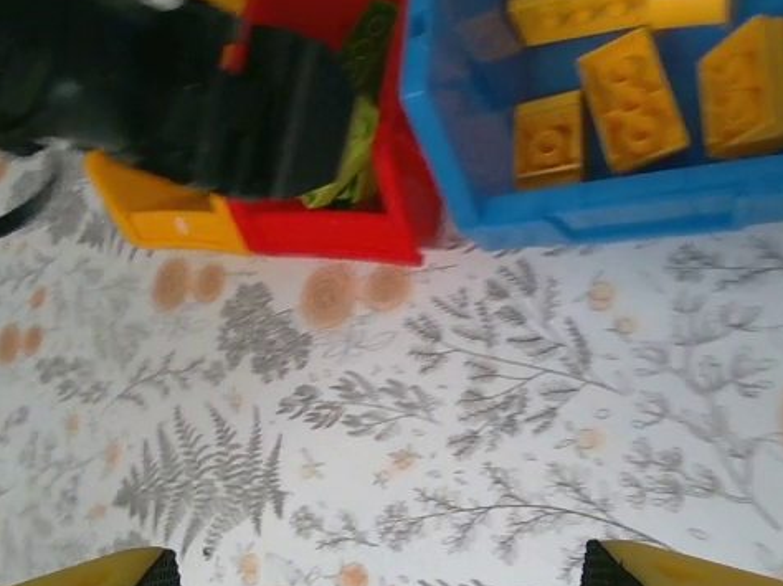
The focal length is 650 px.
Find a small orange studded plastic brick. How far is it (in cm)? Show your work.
Pixel: (550, 129)
Opposite edges: (516, 139), (582, 139)
Size in pixels = 582 - 516 = 66 px
True size ≈ 3.3 cm
Depth = focal length × true size / size in pixels = 650 × 3.3 / 66 = 32.5 cm
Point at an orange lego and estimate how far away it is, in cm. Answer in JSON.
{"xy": [641, 129], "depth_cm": 28.5}
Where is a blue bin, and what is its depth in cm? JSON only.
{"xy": [469, 68], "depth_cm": 28.0}
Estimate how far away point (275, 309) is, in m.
0.413
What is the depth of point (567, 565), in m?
0.287
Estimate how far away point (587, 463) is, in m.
0.292
